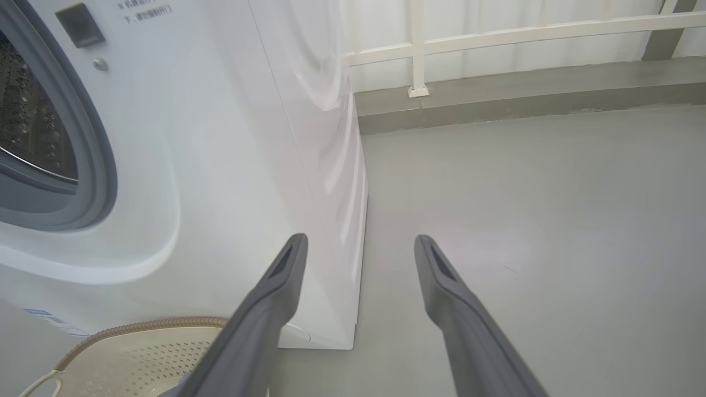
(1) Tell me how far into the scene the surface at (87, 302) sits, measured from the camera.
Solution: 0.374 m.
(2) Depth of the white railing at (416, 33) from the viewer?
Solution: 0.829 m.
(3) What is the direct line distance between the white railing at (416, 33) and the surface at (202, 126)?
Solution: 0.860 m.
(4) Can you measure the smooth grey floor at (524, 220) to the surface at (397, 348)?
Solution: 0.370 m.
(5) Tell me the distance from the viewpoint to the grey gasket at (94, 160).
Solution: 0.218 m.
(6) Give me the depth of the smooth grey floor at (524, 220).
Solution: 0.556 m.
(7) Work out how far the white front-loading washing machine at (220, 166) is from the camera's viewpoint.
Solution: 0.191 m.
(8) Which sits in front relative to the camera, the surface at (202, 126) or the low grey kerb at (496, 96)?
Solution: The surface at (202, 126).
